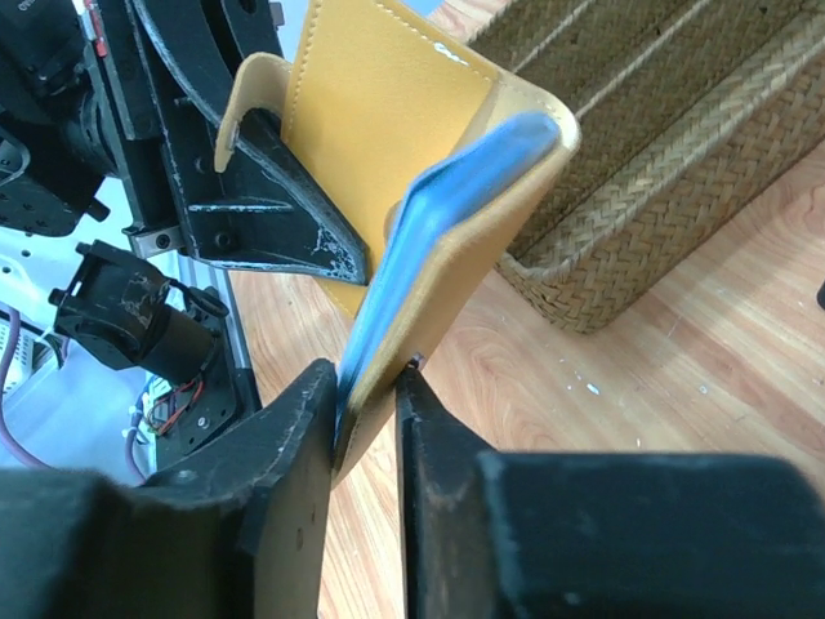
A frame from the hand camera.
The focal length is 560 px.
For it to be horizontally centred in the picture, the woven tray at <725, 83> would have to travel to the left.
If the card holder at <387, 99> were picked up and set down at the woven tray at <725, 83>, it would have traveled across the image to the right.
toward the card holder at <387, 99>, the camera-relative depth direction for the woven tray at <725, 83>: closer
